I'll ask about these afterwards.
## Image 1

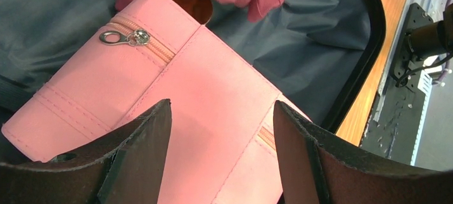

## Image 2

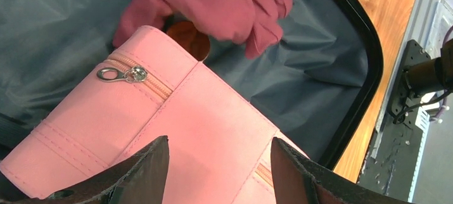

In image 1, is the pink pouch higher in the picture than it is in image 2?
yes

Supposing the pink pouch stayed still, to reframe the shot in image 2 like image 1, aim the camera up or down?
down

